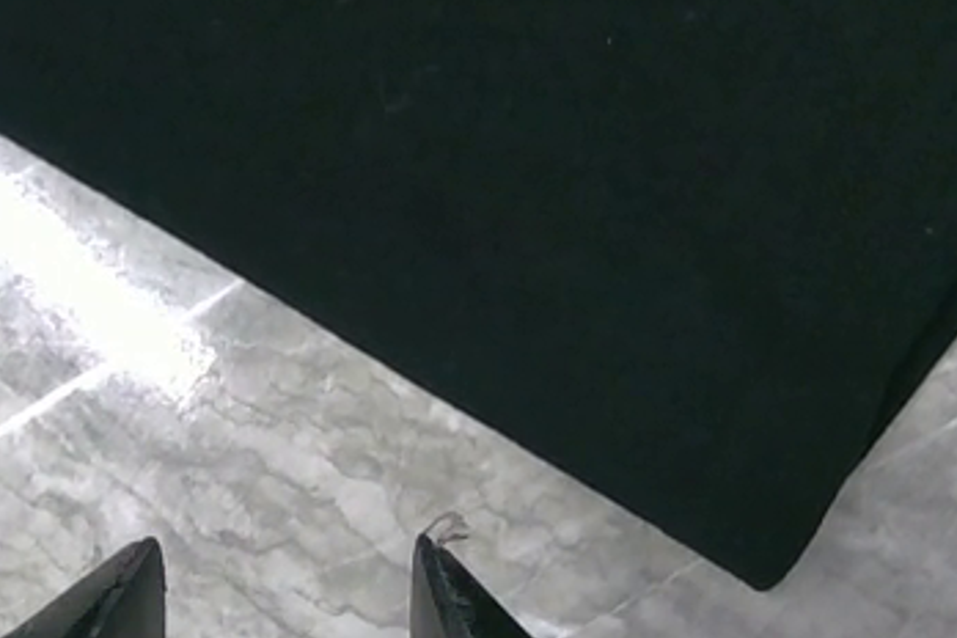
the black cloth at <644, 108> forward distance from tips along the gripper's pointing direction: 3.6 in.
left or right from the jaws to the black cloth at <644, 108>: Right.
